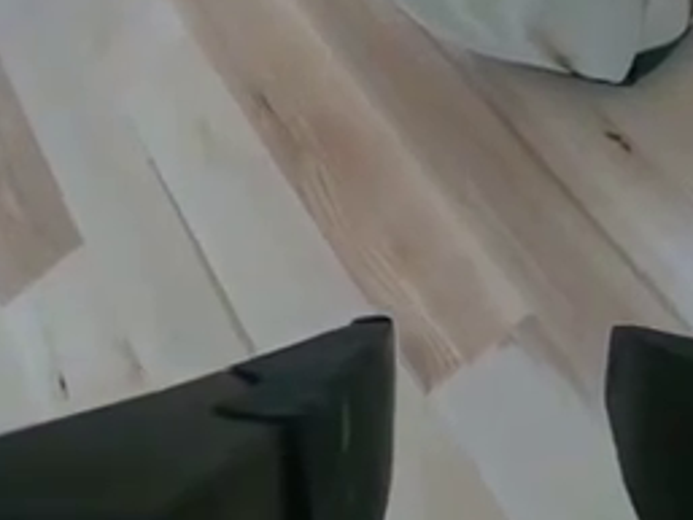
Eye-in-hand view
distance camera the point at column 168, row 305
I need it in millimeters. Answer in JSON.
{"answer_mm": 349}
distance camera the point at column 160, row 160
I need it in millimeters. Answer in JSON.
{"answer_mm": 374}
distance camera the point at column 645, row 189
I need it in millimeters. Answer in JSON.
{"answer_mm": 279}
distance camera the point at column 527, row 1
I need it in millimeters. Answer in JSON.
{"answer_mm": 234}
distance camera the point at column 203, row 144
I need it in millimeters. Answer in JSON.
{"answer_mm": 366}
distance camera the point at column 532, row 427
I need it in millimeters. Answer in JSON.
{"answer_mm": 273}
